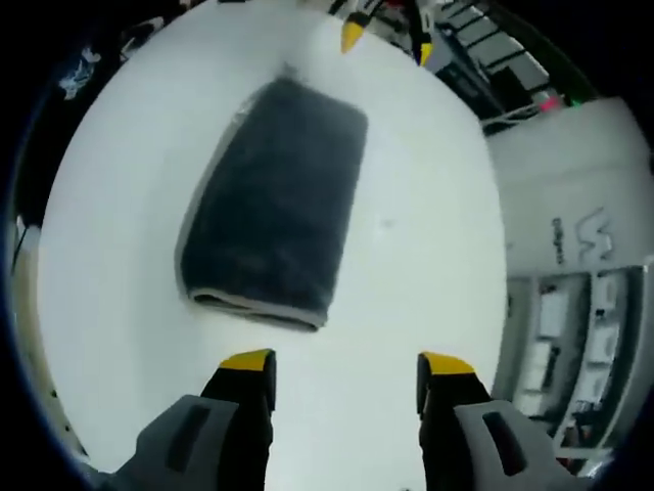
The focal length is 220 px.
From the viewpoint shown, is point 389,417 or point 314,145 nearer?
point 314,145

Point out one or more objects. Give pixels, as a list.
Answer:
- shelving (572, 338)

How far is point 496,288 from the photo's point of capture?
22.03 inches

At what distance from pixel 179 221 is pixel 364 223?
0.832ft

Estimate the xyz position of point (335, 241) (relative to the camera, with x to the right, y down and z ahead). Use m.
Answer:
(-0.005, -0.016, 0.263)

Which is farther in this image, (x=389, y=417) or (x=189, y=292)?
(x=389, y=417)

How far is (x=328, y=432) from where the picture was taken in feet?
0.839

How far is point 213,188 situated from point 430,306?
400mm

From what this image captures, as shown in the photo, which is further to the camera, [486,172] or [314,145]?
[486,172]

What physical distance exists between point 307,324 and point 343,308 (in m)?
0.057

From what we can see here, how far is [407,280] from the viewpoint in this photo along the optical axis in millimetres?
352

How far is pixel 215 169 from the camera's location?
0.219m

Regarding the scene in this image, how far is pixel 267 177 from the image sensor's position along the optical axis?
0.227 metres

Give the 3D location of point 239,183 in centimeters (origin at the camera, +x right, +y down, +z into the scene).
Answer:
(-11.0, -7.9, 21.1)

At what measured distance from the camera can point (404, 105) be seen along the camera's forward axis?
42.1cm

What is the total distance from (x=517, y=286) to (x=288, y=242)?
2.573m

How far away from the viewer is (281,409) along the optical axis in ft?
0.755

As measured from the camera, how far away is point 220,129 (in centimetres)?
22.5
